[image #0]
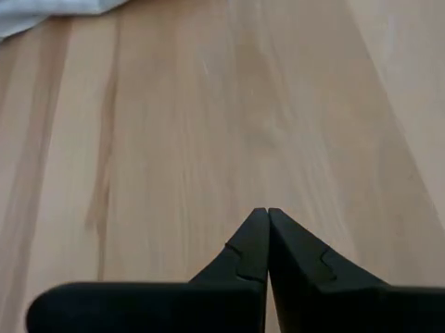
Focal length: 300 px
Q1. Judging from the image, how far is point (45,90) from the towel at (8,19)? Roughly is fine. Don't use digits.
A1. nine centimetres

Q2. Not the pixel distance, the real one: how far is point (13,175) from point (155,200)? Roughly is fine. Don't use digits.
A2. eleven centimetres

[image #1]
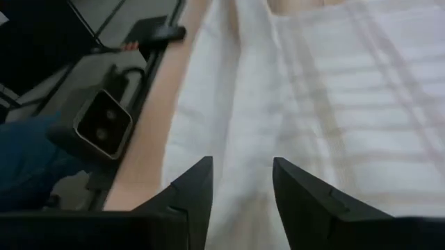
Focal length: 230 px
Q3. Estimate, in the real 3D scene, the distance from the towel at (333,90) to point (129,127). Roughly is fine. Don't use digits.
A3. seventeen centimetres

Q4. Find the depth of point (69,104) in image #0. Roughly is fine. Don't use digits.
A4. twenty-three centimetres

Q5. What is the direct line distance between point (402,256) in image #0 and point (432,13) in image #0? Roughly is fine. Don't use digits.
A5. eighteen centimetres

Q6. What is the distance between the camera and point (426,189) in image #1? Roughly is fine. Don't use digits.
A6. twelve centimetres

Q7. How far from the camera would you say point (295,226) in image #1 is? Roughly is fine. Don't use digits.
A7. eight centimetres

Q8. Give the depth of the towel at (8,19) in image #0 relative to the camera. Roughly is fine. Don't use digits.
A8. twenty-seven centimetres

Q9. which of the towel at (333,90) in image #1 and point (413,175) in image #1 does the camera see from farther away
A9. the towel at (333,90) in image #1

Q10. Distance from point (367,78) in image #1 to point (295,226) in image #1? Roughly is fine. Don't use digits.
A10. fifteen centimetres

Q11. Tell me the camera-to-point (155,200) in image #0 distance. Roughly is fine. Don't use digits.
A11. eighteen centimetres

